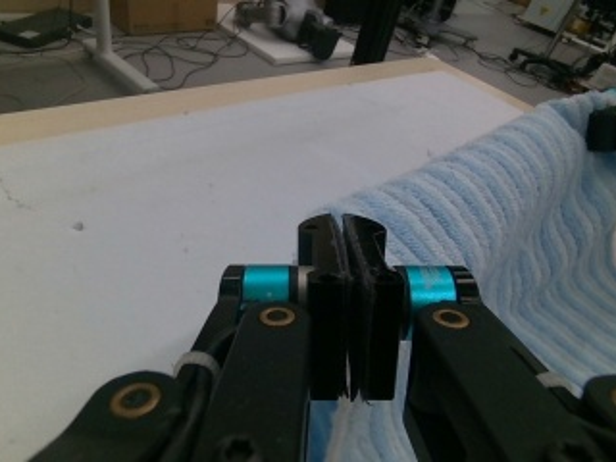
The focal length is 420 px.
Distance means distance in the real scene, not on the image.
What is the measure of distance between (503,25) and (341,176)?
4306 millimetres

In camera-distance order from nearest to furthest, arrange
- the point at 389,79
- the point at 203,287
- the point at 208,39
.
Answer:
the point at 203,287, the point at 389,79, the point at 208,39

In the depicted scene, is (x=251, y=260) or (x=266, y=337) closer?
(x=266, y=337)

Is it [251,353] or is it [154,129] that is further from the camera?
[154,129]

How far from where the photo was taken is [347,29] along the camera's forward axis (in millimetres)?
2646

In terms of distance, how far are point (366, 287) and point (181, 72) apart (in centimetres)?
197.4

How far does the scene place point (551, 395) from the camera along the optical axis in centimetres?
5.5

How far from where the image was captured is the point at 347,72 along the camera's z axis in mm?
496

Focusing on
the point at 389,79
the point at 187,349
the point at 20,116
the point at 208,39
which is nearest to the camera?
the point at 187,349

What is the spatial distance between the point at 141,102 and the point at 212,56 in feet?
6.160

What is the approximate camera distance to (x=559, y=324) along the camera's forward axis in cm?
24.2

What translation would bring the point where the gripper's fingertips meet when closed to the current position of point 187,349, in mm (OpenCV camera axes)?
(-60, 45, 70)

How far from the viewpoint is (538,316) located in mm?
242

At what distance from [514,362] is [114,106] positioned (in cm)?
34.6

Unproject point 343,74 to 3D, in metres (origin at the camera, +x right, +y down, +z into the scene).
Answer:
(0.041, -0.184, 0.491)

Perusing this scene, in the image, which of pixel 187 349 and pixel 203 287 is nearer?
pixel 187 349

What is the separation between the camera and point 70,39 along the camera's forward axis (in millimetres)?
1834

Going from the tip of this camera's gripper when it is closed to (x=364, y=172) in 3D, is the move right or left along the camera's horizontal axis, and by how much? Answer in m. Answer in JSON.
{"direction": "right", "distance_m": 0.038}

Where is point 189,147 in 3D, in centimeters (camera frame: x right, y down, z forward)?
(-8.7, -6.1, 30.2)

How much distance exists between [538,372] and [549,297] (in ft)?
0.725

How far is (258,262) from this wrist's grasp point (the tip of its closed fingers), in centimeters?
12.4

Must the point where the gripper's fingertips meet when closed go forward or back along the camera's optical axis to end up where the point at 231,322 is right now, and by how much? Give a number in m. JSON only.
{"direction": "back", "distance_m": 0.039}

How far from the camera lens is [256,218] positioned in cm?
26.0

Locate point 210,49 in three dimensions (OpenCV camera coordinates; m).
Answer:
(-0.493, -0.919, 2.091)

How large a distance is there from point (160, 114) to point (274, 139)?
0.092m

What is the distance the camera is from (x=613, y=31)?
3170 mm

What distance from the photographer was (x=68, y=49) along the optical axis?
5.833ft
